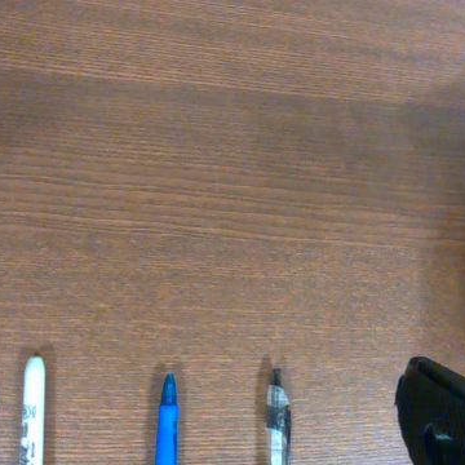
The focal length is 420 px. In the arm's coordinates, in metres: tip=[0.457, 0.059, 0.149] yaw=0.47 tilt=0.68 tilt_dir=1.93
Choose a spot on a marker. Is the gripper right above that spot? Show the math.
Marker: pixel (36, 370)
Spot straight below the gripper: (176, 348)
Gap right in the image ≈ -0.077 m
Gap up in the image ≈ -0.012 m
Image right, in the arm's axes = (cos(yaw), sin(yaw)) = (cos(0.47), sin(0.47)) = (0.892, 0.453)
Image up, in the arm's axes = (-sin(yaw), cos(yaw)) = (-0.453, 0.892)
Move = gap right · image right + gap up · image up = -0.077 · (0.892, 0.453) + (-0.012) · (-0.453, 0.892) = (-0.063, -0.046) m
New position = tip + move = (0.457, 0.059) + (-0.063, -0.046) = (0.394, 0.013) m
Length of the move = √((-0.063)² + (-0.046)²) = 0.078 m
Lined up (within 0.02 m)? 0.078 ≥ 0.02, so no
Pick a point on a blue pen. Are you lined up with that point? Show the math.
Blue pen: pixel (168, 411)
Spot straight below the gripper: (176, 348)
Gap right in the image ≈ -0.003 m
Gap up in the image ≈ -0.033 m
Image right, in the arm's axes = (cos(yaw), sin(yaw)) = (cos(0.47), sin(0.47)) = (0.892, 0.453)
Image up, in the arm's axes = (-sin(yaw), cos(yaw)) = (-0.453, 0.892)
Move = gap right · image right + gap up · image up = -0.003 · (0.892, 0.453) + (-0.033) · (-0.453, 0.892) = (0.012, -0.031) m
New position = tip + move = (0.457, 0.059) + (0.012, -0.031) = (0.469, 0.028) m
Length of the move = √(0.012² + (-0.031)²) = 0.033 m
Lined up (within 0.02 m)? 0.033 ≥ 0.02, so no
